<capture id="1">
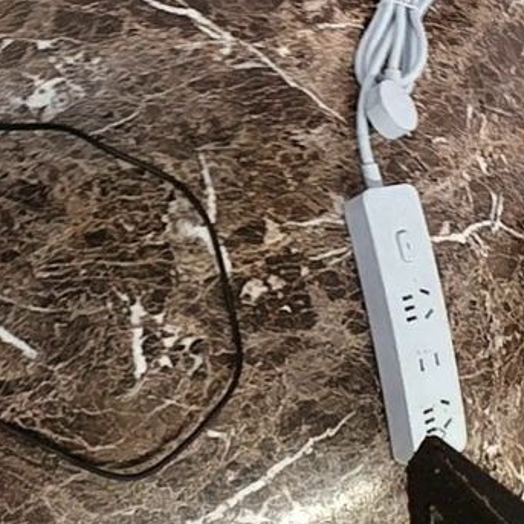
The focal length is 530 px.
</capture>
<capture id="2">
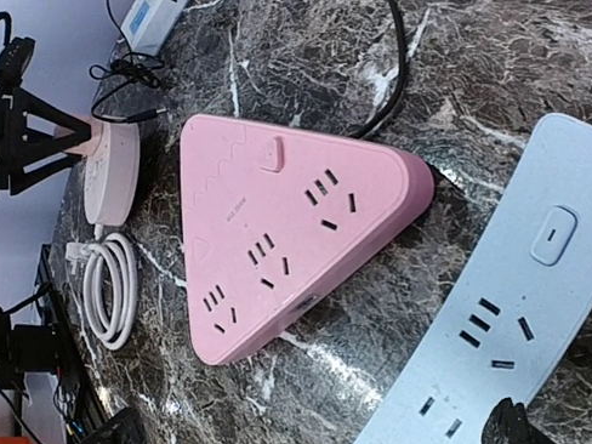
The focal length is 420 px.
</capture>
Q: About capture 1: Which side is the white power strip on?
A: right
